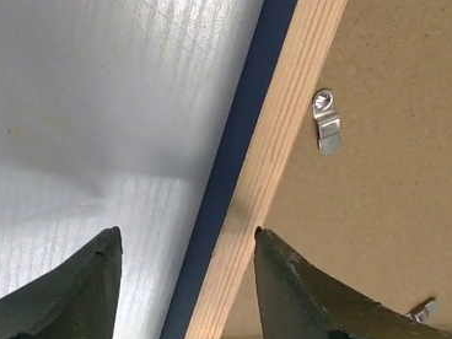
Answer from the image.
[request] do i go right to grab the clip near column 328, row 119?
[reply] Yes.
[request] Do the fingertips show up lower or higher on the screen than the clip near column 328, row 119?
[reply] Lower.
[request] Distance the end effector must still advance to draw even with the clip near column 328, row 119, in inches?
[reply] ~1.2 in.
